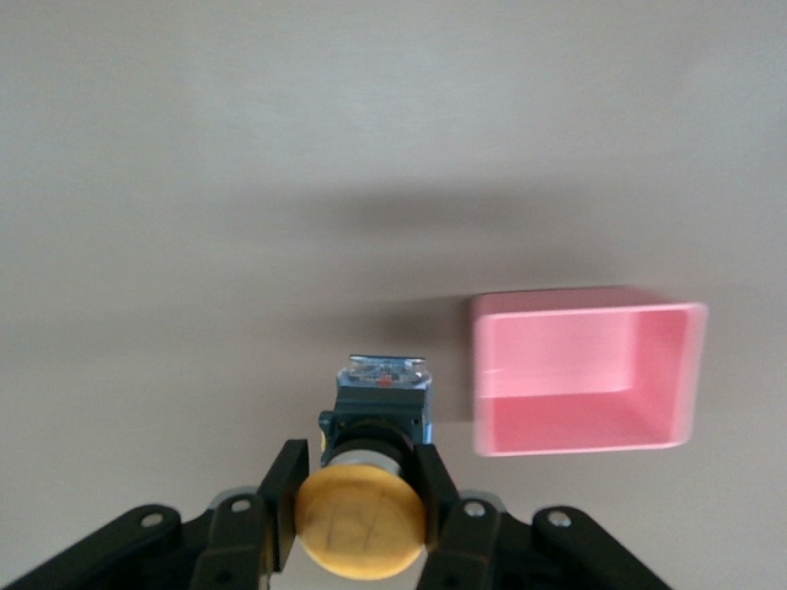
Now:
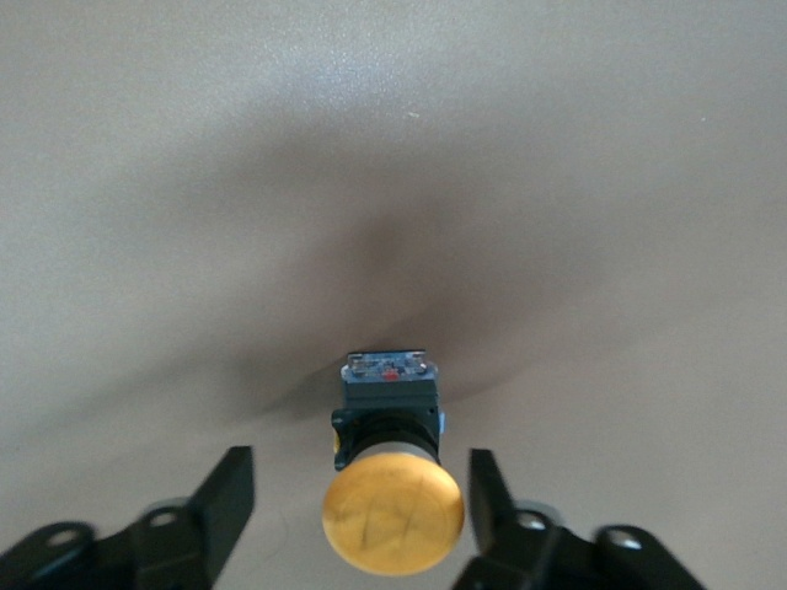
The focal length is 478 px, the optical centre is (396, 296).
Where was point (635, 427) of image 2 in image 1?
[217, 393]
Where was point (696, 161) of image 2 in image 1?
[268, 271]
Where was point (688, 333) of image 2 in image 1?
[252, 354]
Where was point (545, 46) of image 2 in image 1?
[204, 192]
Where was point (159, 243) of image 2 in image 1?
[2, 202]
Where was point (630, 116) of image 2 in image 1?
[238, 237]
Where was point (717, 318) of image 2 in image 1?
[269, 353]
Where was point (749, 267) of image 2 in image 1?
[289, 333]
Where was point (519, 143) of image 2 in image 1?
[183, 228]
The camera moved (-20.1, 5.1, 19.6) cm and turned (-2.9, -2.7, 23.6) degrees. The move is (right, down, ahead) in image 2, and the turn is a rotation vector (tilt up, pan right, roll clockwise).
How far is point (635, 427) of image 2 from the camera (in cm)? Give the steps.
Same point in image 1: (217, 393)
Lens distortion: small
Corrected for the turn = (217, 393) rotated by (2.9, 2.7, -23.6) degrees = (291, 425)
Parallax in x = 291 − 635 = -344 px
Pixels from centre = 291 − 396 = -105 px
Depth = (focal length × move right − pixels from centre × move ahead) / parallax = (478 × (-20.1) − (-105) × 19.6) / (-344) = (-9607.8 − (-2058)) / (-344) = -7549.8 / (-344) = 21.9 cm
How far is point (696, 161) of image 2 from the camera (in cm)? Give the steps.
Same point in image 1: (268, 271)
Lens distortion: small
Corrected for the turn = (268, 271) rotated by (2.9, 2.7, -23.6) degrees = (287, 296)
Parallax in x = 287 − 696 = -409 px
Pixels from centre = 287 − 396 = -109 px
Depth = (focal length × move right − pixels from centre × move ahead) / parallax = (478 × (-20.1) − (-109) × 19.6) / (-409) = (-9607.8 − (-2136.4)) / (-409) = -7471.4 / (-409) = 18.3 cm
